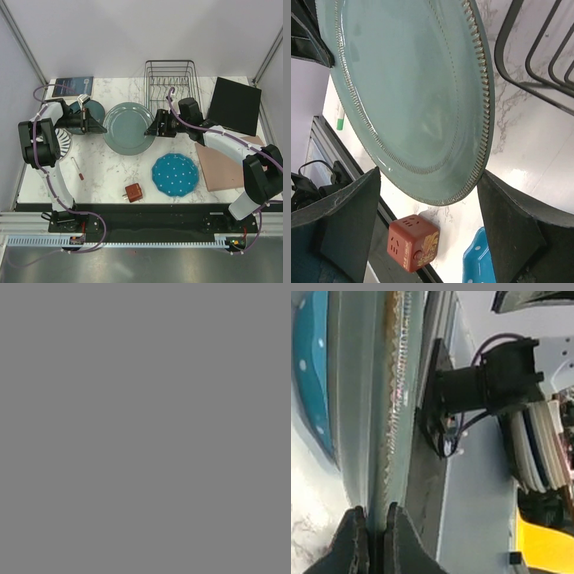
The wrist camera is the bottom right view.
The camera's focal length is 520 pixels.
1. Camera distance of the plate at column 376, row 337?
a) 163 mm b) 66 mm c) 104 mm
c
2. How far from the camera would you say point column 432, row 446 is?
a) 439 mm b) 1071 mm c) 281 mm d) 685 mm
d
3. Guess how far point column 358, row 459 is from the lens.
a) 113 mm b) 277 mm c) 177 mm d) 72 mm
a
